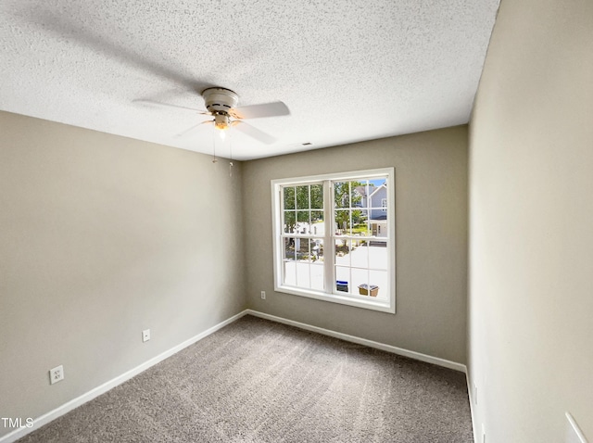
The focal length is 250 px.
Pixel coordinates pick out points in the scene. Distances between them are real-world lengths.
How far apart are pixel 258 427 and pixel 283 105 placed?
230cm

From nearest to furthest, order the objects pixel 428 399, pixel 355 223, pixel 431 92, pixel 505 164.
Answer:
pixel 505 164 → pixel 431 92 → pixel 428 399 → pixel 355 223

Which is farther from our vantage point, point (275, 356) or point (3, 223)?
point (275, 356)

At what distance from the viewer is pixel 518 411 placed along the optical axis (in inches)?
32.0

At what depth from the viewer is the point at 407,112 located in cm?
206

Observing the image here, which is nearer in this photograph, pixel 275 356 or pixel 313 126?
pixel 313 126

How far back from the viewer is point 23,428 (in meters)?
1.90

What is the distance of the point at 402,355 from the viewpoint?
9.13ft

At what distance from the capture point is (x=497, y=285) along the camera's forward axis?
113cm

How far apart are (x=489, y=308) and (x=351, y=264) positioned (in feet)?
6.39

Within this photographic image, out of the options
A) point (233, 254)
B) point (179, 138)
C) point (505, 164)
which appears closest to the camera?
point (505, 164)

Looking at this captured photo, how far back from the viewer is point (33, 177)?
6.51 feet

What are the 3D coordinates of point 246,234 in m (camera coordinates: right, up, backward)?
(-0.79, -0.20, -3.98)

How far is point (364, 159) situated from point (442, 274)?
147 cm

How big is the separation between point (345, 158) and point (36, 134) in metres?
2.84

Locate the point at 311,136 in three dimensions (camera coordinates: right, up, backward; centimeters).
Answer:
(16, 89, -265)

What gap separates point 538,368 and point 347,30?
1.36 m

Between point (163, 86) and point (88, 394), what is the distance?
267 centimetres

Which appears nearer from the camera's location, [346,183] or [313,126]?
[313,126]

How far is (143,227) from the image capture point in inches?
107

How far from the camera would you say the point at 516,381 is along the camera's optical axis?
0.83 m

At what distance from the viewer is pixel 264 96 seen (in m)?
1.73

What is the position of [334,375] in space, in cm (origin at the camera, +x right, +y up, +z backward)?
(37, -152, -250)
